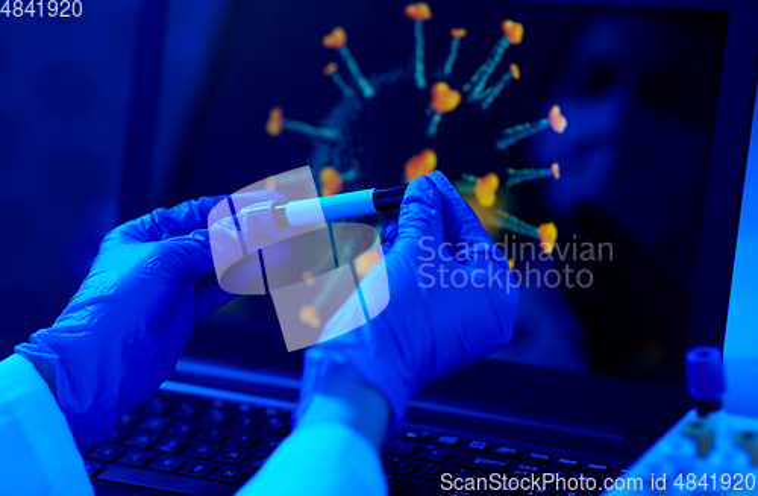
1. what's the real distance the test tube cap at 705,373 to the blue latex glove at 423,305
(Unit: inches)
5.5
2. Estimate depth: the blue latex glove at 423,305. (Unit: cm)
51.5
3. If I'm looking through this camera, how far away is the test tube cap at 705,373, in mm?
453
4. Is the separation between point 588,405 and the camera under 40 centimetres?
no
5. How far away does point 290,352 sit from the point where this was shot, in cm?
70.1
